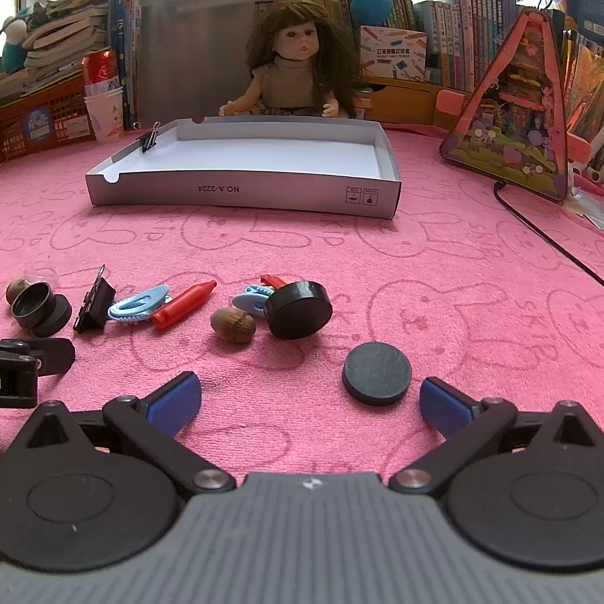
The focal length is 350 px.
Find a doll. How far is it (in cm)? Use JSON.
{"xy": [303, 59], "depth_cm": 43.1}
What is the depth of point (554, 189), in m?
0.358
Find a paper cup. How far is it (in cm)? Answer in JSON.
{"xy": [104, 108], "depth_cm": 46.3}
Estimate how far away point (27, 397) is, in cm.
11.0
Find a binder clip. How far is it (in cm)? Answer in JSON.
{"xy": [94, 313], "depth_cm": 17.4}
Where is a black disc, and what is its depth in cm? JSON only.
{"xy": [377, 372], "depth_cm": 16.1}
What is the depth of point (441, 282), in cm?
22.7
